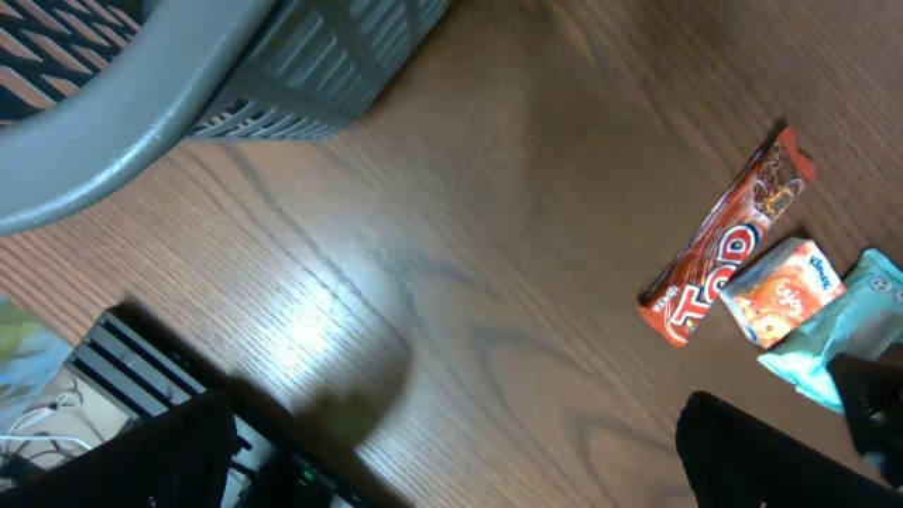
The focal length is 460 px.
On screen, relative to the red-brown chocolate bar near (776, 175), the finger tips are lower.
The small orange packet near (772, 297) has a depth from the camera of 33.5 cm.
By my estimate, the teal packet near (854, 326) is 33.3 cm from the camera.
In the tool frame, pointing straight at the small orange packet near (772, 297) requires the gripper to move down.
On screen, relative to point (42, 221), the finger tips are lower.
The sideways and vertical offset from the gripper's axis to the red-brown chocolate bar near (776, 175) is 23.8 cm right and 2.3 cm down.
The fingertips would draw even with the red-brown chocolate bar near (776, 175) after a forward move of 25.8 cm.
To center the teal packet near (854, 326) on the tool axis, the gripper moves 29.3 cm right and 12.2 cm down.
